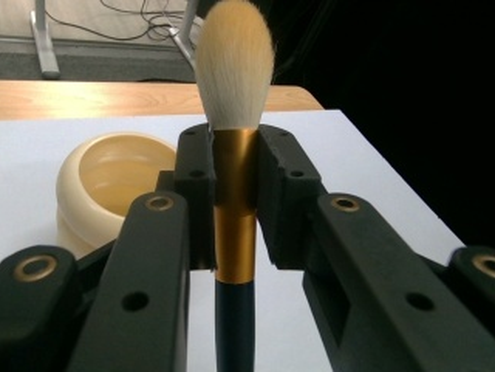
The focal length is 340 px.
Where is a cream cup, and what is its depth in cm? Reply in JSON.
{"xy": [112, 166], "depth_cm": 27.6}
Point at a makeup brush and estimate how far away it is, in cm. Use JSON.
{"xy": [234, 56], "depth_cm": 10.1}
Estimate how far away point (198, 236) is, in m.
0.088
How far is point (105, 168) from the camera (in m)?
0.273
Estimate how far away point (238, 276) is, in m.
0.114
